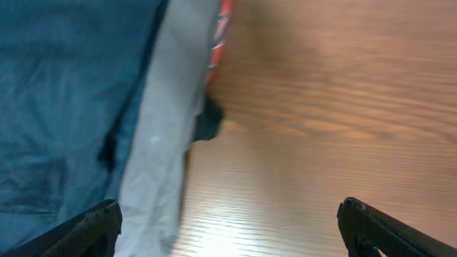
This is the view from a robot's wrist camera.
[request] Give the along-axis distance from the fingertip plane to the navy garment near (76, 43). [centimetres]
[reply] ~21.7 centimetres.
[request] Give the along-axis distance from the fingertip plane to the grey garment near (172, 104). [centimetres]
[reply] ~17.8 centimetres.
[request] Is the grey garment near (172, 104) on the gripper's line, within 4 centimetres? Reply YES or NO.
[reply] NO.
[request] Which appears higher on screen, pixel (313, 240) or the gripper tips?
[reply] The gripper tips.
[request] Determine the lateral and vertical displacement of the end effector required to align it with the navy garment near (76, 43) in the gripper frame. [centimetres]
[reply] Left: 18.2 centimetres; up: 4.3 centimetres.
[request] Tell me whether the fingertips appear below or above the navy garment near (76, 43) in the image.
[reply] Below.
